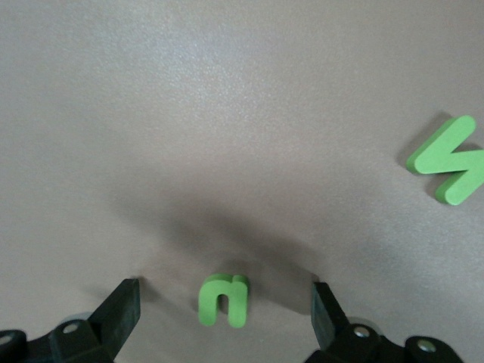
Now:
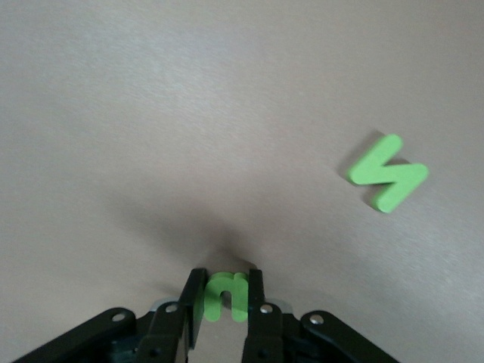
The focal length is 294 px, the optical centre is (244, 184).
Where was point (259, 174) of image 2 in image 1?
[308, 164]
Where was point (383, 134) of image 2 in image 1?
[451, 117]
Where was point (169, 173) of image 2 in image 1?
[209, 165]
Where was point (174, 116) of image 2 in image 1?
[214, 102]
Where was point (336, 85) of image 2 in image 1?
[396, 61]
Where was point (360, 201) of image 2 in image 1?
[422, 192]
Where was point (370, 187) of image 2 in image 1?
[435, 176]
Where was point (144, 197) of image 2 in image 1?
[183, 191]
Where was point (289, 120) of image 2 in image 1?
[341, 103]
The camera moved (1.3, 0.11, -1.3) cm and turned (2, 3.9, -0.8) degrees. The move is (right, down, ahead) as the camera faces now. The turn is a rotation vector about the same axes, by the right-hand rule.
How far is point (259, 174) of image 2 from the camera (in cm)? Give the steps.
Same point in image 1: (308, 164)
Lens distortion: small
Corrected for the turn = (308, 164) rotated by (-2, -3.9, 0.8) degrees = (287, 175)
Shift in x = 287 - 259 = 28 px
Pixels from centre = 287 - 244 = 43 px
Depth = (focal length * move right - pixels from centre * move ahead) / shift = (294 * 1.3 - 43 * (-1.3)) / 28 = (382.2 - (-55.9)) / 28 = 438.1 / 28 = 15.6 cm
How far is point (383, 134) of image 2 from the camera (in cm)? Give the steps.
Same point in image 1: (451, 117)
Lens distortion: small
Corrected for the turn = (451, 117) rotated by (-2, -3.9, 0.8) degrees = (422, 133)
Shift in x = 422 - 383 = 39 px
Pixels from centre = 422 - 244 = 178 px
Depth = (focal length * move right - pixels from centre * move ahead) / shift = (294 * 1.3 - 178 * (-1.3)) / 39 = (382.2 - (-231.4)) / 39 = 613.6 / 39 = 15.7 cm
